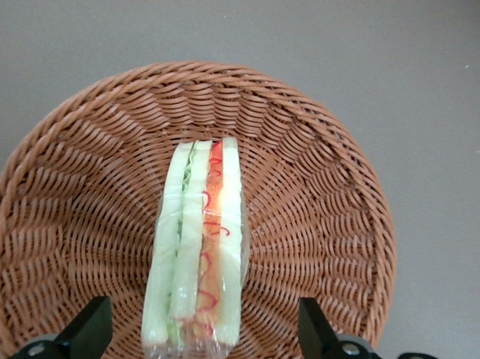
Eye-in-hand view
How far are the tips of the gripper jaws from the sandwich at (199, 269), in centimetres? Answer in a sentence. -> The distance separating the sandwich at (199, 269) from the fingertips is 1.7 centimetres.
